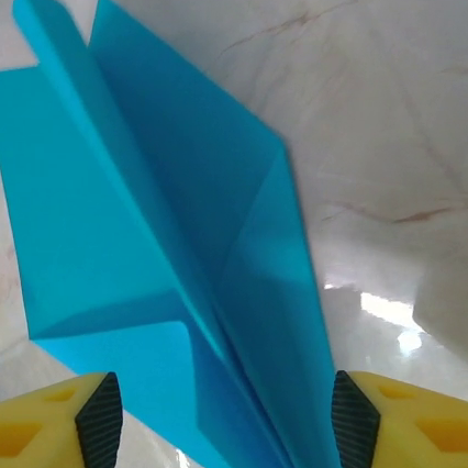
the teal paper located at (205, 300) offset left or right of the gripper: 0.6 centimetres left
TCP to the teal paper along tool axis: 4.6 centimetres
